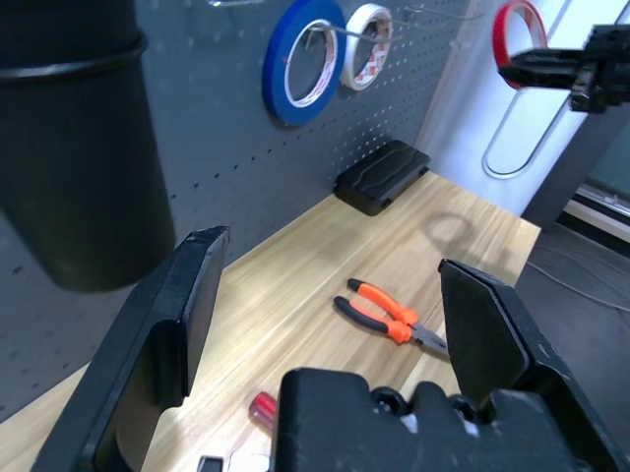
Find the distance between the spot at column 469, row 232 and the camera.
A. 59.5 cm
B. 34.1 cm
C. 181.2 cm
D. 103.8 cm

A. 59.5 cm

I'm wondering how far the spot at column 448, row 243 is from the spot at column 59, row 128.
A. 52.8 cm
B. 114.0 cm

A. 52.8 cm

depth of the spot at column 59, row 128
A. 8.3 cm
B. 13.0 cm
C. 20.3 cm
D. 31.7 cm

B. 13.0 cm

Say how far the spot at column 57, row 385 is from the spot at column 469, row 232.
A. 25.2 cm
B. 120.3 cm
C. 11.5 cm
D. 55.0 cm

D. 55.0 cm

